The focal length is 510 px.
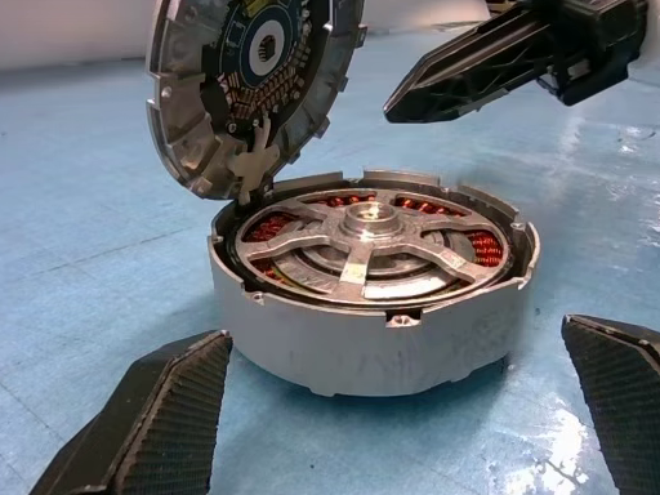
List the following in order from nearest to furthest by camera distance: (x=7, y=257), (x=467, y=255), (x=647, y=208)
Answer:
1. (x=467, y=255)
2. (x=7, y=257)
3. (x=647, y=208)

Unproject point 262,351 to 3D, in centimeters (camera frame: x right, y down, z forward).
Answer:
(-1.6, 2.5, 12.0)

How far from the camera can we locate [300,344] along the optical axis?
113 mm

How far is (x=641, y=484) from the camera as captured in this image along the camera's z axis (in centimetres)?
7.4

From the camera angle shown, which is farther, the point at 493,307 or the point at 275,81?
the point at 275,81

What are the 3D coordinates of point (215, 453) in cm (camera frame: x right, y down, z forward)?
(-2.6, 4.7, 11.4)

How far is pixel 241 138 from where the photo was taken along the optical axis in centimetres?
15.2

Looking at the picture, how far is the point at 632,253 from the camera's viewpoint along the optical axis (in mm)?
200

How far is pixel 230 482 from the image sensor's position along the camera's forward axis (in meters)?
0.107

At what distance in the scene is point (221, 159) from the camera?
0.143 meters

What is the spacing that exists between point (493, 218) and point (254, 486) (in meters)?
0.106

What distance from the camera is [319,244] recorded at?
0.473ft

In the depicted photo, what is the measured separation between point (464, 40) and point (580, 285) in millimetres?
107

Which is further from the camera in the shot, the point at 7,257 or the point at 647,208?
the point at 647,208

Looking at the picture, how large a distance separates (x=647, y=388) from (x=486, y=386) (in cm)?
6.4

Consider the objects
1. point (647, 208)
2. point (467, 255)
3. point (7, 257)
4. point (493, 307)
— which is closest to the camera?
point (493, 307)

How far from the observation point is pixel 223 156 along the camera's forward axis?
144 millimetres

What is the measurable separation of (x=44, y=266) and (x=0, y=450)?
0.088m

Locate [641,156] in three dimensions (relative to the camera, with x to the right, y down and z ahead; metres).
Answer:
(0.197, -0.058, 0.315)

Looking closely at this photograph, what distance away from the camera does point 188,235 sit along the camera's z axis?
21.1cm

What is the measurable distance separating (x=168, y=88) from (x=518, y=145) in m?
0.274

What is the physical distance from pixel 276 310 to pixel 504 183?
0.646 feet

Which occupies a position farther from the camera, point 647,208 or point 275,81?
point 647,208
